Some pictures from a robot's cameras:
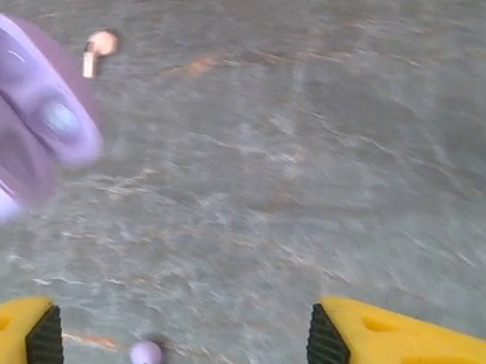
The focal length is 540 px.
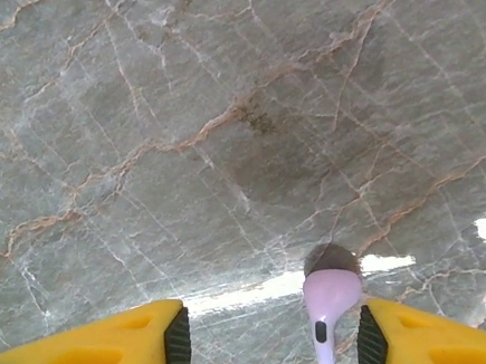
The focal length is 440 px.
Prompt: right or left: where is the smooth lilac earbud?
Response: right

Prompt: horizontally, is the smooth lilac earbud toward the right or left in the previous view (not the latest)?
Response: left

